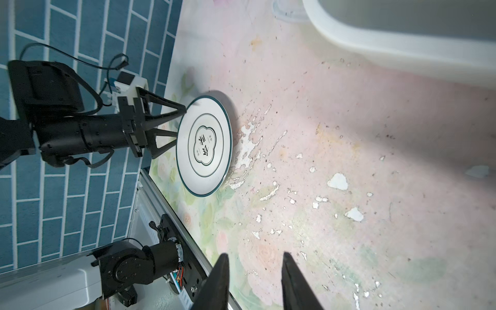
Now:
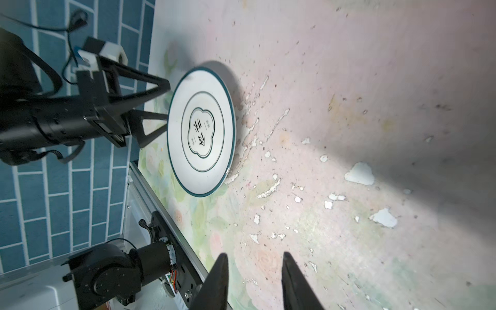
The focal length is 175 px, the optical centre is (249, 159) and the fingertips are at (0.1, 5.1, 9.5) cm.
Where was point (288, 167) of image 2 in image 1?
[285, 176]
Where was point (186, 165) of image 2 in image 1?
[192, 172]
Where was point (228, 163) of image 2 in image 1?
[225, 170]
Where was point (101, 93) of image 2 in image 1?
[139, 113]
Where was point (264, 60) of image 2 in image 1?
[268, 92]
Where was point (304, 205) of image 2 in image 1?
[297, 206]
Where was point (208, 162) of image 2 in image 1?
[209, 169]
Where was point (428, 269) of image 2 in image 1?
[384, 251]
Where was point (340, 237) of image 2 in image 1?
[324, 230]
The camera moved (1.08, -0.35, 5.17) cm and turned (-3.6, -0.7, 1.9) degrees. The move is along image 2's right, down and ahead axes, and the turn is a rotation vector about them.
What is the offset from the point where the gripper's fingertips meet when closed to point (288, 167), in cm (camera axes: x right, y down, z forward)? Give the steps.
Same point in image 1: (285, 176)
Lens distortion: small
With the camera's turn undone = (285, 176) rotated by (3.6, 0.7, -1.9) degrees = (287, 164)
Shift in y = 164 - 167 = -3 px, too small to triangulate
Estimated depth ≈ 18.8 cm
Right of the camera = (x - centre x) × depth / focal length = (288 - 249) × 18.8 / 175 = 4.2 cm
Down from the camera = (y - centre y) × depth / focal length = (167 - 159) × 18.8 / 175 = 0.9 cm
Offset = (right, down, depth) - fingertips = (4.2, 0.9, 18.8) - (0.1, 5.1, 9.5) = (4.1, -4.2, 9.3) cm
Between the fingers? no
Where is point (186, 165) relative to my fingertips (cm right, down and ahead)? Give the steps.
Same point in image 1: (192, 172)
Lens distortion: small
With the camera's turn undone = (192, 172) rotated by (3.6, 0.7, -1.9) degrees = (195, 163)
Shift in x = 195 - 186 = 9 px, too small to triangulate
Estimated depth ≈ 30.5 cm
Right of the camera = (x - centre x) × depth / focal length = (186 - 249) × 30.5 / 175 = -11.0 cm
Down from the camera = (y - centre y) × depth / focal length = (165 - 159) × 30.5 / 175 = 1.0 cm
Offset = (right, down, depth) - fingertips = (-11.0, 1.0, 30.5) - (0.1, 5.1, 9.5) = (-11.1, -4.1, 21.0) cm
Between the fingers? no
